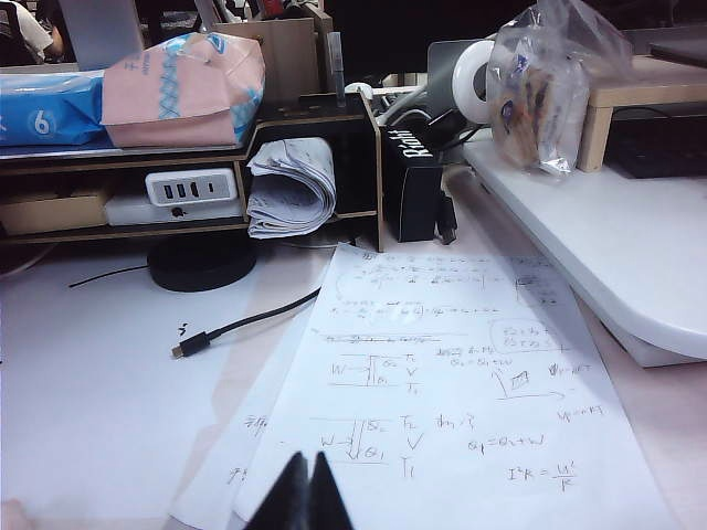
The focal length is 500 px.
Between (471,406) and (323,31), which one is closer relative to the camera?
(471,406)

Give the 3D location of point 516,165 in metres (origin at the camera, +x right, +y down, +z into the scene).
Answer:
(0.168, -0.106, 0.540)

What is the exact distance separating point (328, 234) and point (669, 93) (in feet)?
1.17

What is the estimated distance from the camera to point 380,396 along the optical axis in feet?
1.07

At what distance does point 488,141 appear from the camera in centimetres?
62.5

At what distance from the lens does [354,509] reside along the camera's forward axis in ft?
0.84

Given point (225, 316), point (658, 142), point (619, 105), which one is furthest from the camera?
point (658, 142)

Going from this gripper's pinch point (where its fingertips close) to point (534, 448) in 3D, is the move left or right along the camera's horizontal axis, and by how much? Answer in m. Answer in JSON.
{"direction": "right", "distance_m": 0.107}

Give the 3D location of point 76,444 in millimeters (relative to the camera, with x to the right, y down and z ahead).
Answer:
(-170, 109, 303)

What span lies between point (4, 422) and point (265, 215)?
23.9cm

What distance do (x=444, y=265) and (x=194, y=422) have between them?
10.36 inches

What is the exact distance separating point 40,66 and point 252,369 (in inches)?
19.80

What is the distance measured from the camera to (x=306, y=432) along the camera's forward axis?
0.990 ft

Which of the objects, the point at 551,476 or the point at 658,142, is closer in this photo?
the point at 551,476

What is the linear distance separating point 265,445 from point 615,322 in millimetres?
253

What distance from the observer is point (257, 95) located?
50.6 centimetres

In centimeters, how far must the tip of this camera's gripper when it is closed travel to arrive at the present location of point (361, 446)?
20.8

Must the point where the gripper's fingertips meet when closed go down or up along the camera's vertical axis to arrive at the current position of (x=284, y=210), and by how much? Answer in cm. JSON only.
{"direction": "up", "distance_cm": 8.5}

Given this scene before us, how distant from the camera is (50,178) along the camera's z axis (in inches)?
19.03

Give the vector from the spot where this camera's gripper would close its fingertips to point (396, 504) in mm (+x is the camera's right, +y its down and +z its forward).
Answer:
(27, 86, 162)

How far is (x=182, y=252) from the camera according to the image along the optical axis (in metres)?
0.48

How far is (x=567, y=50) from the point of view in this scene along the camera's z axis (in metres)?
0.47

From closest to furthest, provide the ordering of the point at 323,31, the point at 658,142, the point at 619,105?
the point at 619,105 → the point at 658,142 → the point at 323,31

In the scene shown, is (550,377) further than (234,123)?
No

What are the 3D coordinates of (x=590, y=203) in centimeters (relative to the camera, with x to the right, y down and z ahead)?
(20.9, -5.4, 45.8)

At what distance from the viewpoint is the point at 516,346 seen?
1.201ft

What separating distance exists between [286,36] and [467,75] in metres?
0.22
